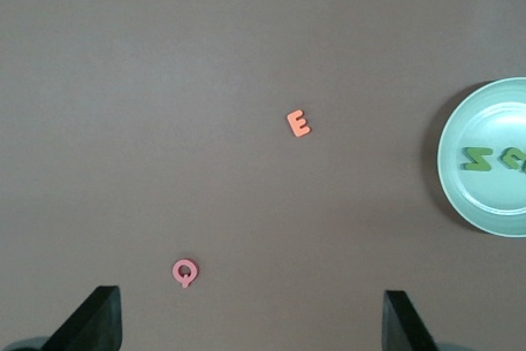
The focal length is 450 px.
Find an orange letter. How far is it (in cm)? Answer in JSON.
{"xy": [298, 126], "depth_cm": 57.6}
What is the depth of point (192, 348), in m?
0.61
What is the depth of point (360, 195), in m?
0.58
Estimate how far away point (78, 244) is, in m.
0.61
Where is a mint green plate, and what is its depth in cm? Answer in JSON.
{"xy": [516, 198], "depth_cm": 57.0}
